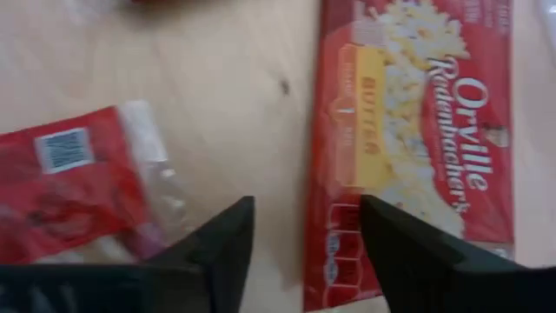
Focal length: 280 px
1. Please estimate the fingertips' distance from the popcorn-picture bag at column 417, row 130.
2.2in.
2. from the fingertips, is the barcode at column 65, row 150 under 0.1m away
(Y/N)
Y.
